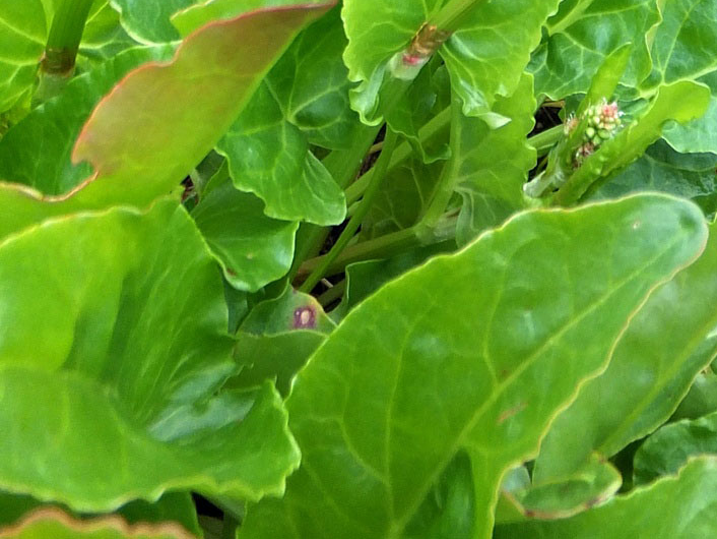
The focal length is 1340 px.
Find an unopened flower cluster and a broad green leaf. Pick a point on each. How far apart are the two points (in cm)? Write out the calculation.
Unopened flower cluster: pixel (593, 128), depth ≈ 37.0 cm
Broad green leaf: pixel (700, 307), depth ≈ 35.8 cm
Offset in the image plane ≈ 5.6 cm
Depth offset = 37.0 − 35.8 = 1.2 cm
Total distance = √(offset in the image plane² + depth offset²) = √(5.6² + 1.2²) = 5.7 cm
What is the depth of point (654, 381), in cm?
36.2
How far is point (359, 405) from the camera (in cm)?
32.1
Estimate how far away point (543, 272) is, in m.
0.30
